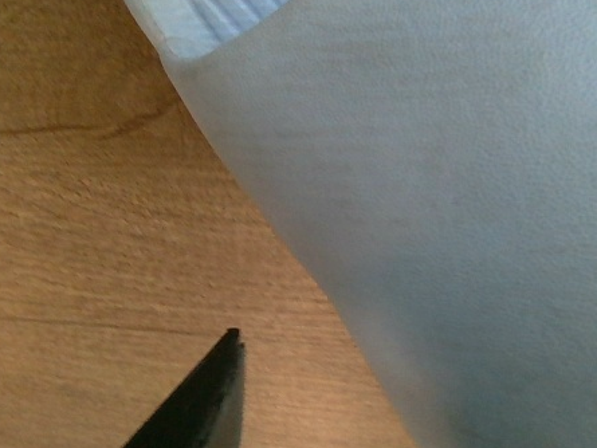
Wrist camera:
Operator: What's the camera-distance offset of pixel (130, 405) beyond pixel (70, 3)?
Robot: By about 0.051 m.
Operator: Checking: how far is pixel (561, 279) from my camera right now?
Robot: About 0.067 m from the camera.
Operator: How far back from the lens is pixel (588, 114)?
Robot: The depth is 0.066 m.
